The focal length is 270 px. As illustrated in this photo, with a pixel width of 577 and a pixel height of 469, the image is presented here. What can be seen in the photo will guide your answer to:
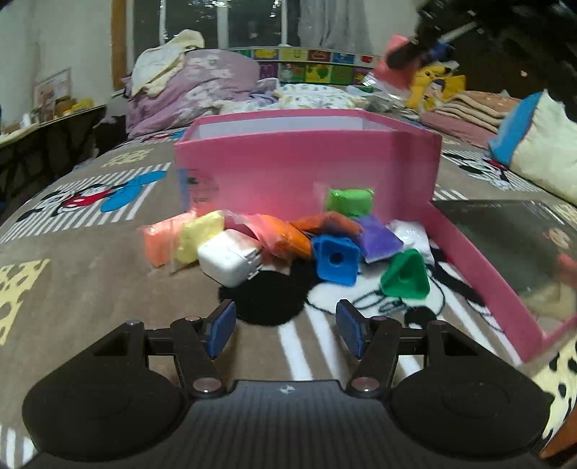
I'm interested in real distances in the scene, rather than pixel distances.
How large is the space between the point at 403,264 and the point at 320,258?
0.07 meters

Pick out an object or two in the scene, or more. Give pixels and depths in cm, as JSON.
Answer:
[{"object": "tall pink cardboard box", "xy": [307, 170], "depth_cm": 24.1}, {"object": "glossy dark pink-edged box lid", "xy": [505, 245], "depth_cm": 20.7}]

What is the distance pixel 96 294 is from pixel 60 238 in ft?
0.58

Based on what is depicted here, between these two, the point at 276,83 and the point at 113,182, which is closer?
the point at 113,182

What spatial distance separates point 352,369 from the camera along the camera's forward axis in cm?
15.1

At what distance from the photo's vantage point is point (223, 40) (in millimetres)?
1364

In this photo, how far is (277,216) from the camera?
0.848ft

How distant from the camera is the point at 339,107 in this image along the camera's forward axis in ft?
2.78

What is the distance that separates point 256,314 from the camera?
191mm

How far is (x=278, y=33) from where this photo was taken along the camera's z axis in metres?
1.37

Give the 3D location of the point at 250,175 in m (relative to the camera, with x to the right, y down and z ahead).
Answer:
(-0.032, -0.057, 0.233)

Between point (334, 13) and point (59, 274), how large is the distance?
1933mm

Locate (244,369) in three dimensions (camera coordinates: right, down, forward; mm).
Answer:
(-26, 79, 151)

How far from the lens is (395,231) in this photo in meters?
0.27

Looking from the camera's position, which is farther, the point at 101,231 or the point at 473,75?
the point at 473,75

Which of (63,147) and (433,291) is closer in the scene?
(433,291)

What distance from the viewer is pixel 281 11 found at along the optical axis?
1.27 meters

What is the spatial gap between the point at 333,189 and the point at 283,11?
1.76m
